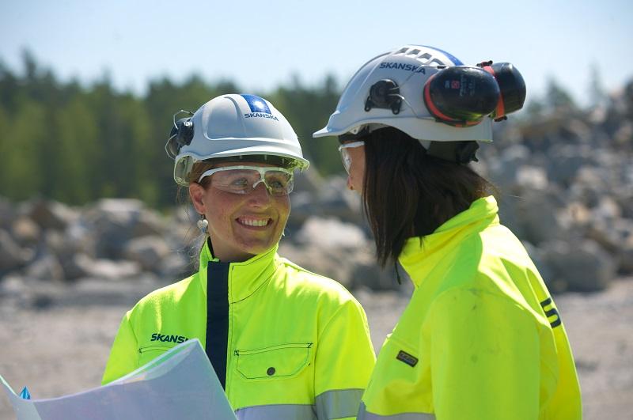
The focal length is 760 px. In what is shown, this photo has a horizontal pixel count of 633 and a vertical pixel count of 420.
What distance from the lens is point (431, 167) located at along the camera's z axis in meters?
2.03

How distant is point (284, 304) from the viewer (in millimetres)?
2590

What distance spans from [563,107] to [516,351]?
42.4 meters

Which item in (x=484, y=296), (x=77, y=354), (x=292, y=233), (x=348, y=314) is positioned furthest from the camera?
(x=292, y=233)

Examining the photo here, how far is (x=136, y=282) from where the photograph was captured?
54.1 feet

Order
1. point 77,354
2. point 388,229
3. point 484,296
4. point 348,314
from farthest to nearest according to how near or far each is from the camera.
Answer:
point 77,354 > point 348,314 > point 388,229 > point 484,296

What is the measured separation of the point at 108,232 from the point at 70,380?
11.3m

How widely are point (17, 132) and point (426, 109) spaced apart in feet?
150

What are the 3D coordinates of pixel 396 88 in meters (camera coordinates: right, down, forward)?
(0.23, -0.35, 2.17)

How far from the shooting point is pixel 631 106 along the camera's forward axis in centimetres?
3881

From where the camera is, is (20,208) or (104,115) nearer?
(20,208)

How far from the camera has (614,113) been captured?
38.3 m

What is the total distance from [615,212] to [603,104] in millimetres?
20395

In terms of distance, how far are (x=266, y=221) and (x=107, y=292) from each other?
13.1 metres

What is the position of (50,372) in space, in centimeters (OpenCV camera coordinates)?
(-351, 214, 1002)

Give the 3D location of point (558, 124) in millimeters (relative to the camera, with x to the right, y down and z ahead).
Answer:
(11500, -4066, 36125)

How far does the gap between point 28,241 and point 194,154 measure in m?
18.7

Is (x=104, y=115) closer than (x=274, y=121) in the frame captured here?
No

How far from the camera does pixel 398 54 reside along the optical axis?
223cm

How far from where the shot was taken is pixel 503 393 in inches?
64.9

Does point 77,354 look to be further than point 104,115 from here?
No

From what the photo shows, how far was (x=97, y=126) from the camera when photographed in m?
49.8

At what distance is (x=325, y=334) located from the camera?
8.17 feet
